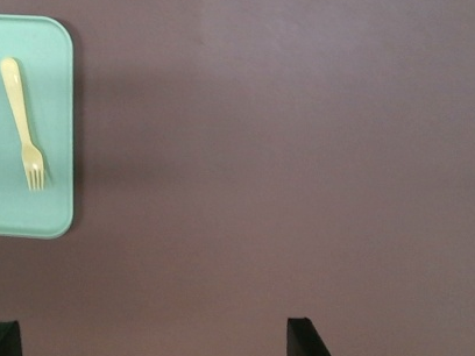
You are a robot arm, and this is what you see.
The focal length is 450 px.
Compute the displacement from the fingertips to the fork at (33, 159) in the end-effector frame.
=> Left by 16.8 centimeters; up by 1.7 centimeters; forward by 38.6 centimeters
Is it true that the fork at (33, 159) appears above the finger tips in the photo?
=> Yes
